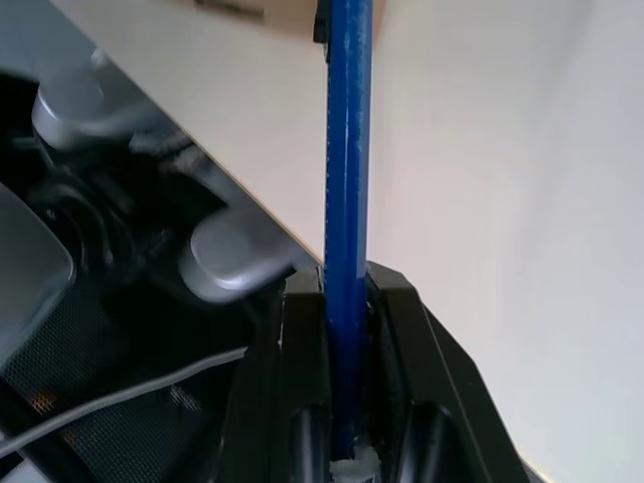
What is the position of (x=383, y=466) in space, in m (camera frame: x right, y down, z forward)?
(0.012, 0.039, 0.067)

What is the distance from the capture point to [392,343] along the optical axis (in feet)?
0.208

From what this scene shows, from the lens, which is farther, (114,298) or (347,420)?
(114,298)

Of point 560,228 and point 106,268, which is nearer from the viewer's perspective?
point 560,228

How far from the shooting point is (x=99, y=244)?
322 millimetres

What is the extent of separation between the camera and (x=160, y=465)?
324 mm

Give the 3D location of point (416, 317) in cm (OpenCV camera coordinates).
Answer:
(1.7, 1.4, 6.8)

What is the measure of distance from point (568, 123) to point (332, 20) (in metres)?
0.163

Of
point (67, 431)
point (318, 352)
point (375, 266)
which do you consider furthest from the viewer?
point (67, 431)

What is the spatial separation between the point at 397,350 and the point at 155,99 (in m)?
0.250

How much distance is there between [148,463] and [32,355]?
125 millimetres

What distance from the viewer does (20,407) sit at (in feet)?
0.938

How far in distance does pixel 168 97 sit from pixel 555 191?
0.758 feet

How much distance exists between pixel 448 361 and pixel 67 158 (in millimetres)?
401

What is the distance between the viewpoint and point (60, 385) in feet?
1.006

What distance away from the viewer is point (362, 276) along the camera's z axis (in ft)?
0.238

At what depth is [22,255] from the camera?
0.819 feet

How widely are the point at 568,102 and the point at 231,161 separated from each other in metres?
0.185

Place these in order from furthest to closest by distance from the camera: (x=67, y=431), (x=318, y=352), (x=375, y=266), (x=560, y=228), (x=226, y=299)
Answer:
(x=226, y=299)
(x=67, y=431)
(x=560, y=228)
(x=375, y=266)
(x=318, y=352)

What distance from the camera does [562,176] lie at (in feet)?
0.639

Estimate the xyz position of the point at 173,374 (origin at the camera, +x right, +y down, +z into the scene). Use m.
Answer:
(-0.123, 0.121, 0.348)

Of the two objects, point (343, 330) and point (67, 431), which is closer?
point (343, 330)

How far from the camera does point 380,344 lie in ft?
0.224
